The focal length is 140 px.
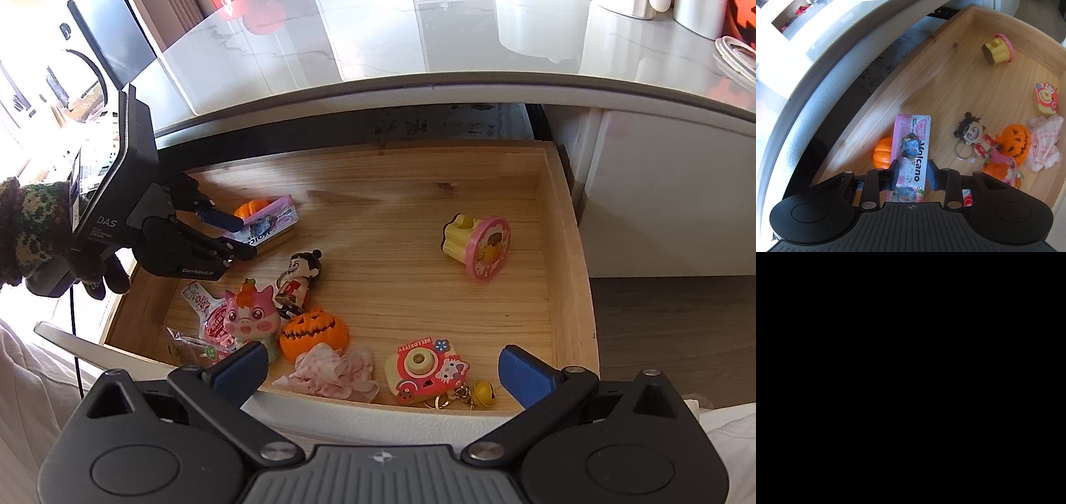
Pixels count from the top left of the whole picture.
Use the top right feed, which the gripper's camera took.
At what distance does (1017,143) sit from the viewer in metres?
0.14

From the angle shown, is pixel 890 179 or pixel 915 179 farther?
pixel 915 179

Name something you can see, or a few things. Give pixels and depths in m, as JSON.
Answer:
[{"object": "small orange plastic pumpkin", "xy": [882, 155], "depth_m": 0.175}]

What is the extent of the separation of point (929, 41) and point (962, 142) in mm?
144

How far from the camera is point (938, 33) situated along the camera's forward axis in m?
0.17

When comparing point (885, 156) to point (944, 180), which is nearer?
point (944, 180)

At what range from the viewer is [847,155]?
15.8 centimetres

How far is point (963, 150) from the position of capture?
18.5 centimetres

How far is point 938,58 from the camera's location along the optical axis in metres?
0.19

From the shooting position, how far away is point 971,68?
21.4 cm

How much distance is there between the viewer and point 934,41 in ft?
0.56

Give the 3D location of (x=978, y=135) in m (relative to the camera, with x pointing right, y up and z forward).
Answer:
(0.088, -0.010, 0.174)

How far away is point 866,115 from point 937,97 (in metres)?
0.11

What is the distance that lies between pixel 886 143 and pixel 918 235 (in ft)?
0.47

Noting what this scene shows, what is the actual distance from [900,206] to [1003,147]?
0.15 meters

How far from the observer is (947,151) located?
7.46 inches

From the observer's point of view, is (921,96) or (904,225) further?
(921,96)

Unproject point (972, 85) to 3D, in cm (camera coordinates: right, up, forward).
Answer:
(9.7, 6.7, 20.6)
